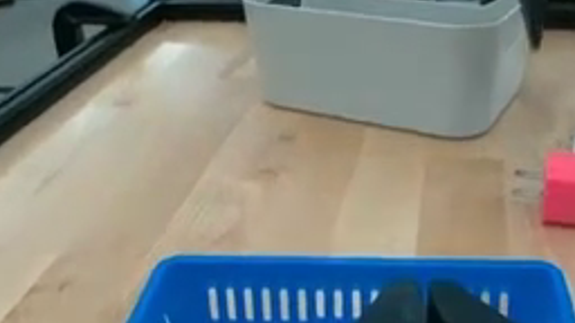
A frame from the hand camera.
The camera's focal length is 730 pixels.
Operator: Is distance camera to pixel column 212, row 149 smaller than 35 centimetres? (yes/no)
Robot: no
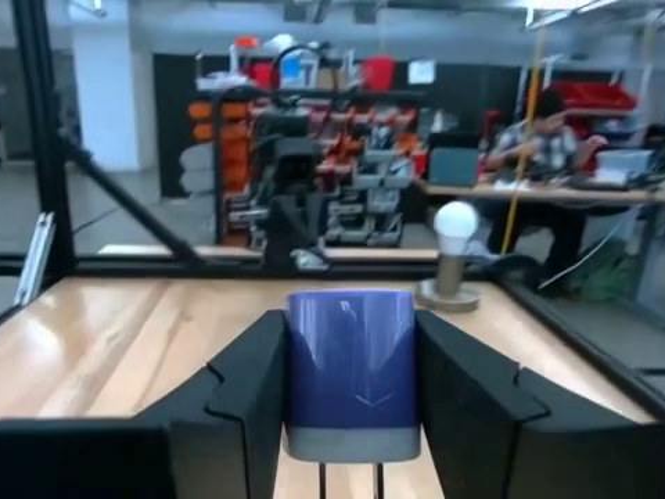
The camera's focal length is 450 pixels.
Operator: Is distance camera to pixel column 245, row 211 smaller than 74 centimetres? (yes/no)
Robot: yes
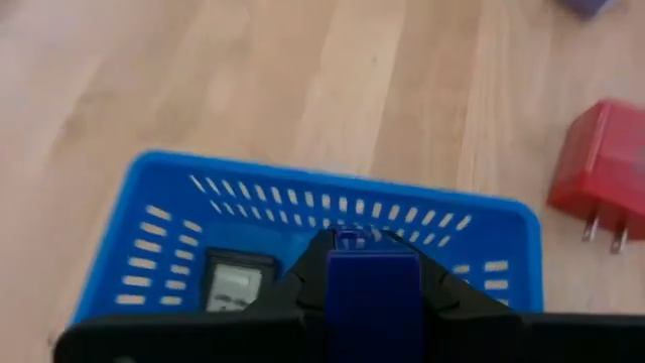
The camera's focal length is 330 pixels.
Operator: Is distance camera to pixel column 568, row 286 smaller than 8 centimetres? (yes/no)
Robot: no
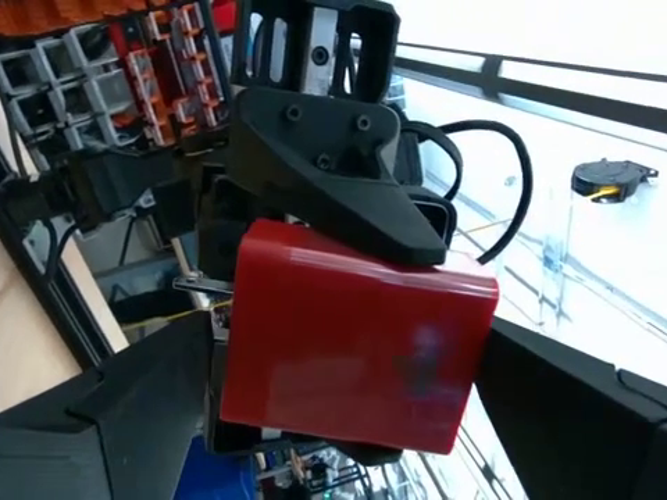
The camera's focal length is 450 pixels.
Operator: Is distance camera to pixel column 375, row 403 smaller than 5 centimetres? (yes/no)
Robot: no
